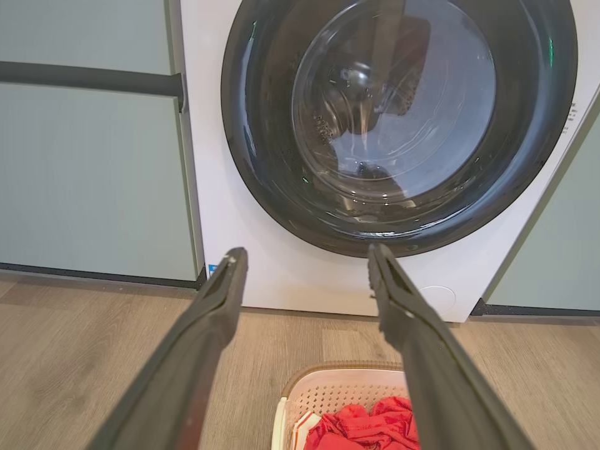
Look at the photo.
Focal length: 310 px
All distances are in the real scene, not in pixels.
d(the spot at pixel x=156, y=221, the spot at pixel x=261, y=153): 27 cm
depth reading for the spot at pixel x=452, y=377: 6 cm
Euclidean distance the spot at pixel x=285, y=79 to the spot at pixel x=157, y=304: 60 cm
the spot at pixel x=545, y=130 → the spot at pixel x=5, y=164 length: 88 cm
